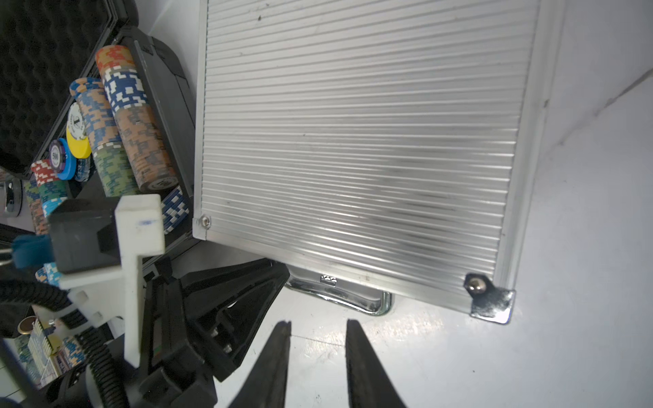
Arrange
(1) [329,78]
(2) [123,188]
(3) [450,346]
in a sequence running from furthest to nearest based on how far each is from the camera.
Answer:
(2) [123,188] → (3) [450,346] → (1) [329,78]

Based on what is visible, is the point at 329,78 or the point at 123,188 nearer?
the point at 329,78

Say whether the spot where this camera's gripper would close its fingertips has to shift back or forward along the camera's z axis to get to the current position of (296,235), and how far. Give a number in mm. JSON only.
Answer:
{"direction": "forward", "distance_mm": 53}

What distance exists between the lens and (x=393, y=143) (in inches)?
4.78

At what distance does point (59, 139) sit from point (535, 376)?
549 millimetres

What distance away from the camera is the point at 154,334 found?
14.4 cm

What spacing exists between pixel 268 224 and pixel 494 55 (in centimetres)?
14.6

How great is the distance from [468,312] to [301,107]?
0.448 feet

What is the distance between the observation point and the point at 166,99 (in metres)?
0.223

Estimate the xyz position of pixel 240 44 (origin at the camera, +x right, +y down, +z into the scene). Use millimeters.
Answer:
(-55, -103, 160)

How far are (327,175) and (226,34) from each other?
0.404 ft

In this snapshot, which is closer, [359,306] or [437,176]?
[437,176]

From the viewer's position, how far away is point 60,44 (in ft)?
0.840

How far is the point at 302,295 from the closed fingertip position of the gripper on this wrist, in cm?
12.9

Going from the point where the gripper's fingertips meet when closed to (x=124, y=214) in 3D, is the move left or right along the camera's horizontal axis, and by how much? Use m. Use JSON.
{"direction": "left", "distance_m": 0.107}

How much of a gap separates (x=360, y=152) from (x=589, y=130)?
136 mm

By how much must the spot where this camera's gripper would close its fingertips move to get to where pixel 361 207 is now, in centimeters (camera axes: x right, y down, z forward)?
(2.3, -4.8, 3.5)

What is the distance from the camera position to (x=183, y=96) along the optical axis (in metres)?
0.243

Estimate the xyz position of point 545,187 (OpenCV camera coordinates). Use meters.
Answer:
(0.141, -0.009, 0.143)

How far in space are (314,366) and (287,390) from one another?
1.78 inches

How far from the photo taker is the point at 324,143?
137 millimetres

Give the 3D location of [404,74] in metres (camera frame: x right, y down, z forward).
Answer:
(0.044, -0.062, 0.117)

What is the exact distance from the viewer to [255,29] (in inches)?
6.05

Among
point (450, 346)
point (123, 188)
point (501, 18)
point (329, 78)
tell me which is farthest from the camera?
point (123, 188)

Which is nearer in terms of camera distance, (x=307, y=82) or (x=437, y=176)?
(x=437, y=176)

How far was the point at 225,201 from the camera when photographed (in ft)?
0.562

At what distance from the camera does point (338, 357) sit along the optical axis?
0.206m
